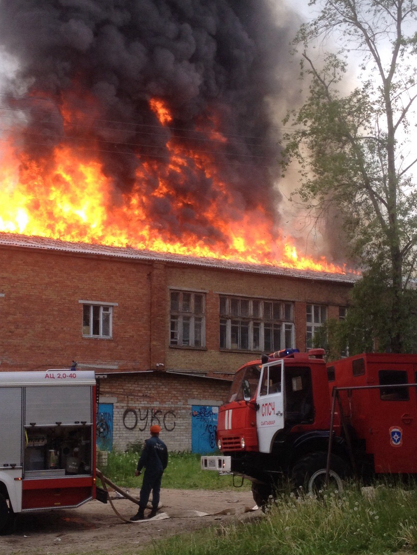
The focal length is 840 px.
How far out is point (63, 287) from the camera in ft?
96.0

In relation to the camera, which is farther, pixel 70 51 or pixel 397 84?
pixel 70 51

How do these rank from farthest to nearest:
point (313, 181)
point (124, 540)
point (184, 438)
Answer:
point (184, 438)
point (313, 181)
point (124, 540)

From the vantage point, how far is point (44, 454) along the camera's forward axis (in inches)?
544

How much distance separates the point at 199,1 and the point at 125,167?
30.2 feet

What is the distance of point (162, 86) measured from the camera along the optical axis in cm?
3790

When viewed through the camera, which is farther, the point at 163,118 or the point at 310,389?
the point at 163,118

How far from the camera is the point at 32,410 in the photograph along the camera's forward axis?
45.1ft

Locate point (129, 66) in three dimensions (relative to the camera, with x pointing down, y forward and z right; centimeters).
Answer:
(-927, 3677, -348)

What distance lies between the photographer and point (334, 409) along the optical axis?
12105 millimetres

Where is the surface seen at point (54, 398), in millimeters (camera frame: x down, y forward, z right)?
(2007, 13957, -2551)

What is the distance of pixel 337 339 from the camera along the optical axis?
25622mm

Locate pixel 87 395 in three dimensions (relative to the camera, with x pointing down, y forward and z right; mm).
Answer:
(1997, 14196, -2039)

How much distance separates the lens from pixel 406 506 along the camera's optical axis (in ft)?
34.1

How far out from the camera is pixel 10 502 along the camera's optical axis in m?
13.5

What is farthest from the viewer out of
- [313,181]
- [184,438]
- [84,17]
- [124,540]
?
[84,17]

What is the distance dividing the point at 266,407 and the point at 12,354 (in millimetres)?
16020

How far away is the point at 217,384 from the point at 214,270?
4432 mm

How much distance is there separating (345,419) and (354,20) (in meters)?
16.4

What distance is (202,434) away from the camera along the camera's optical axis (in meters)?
30.5

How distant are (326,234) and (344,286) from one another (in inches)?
181

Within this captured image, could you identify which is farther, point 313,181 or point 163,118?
point 163,118

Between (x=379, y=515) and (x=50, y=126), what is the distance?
28.8 m
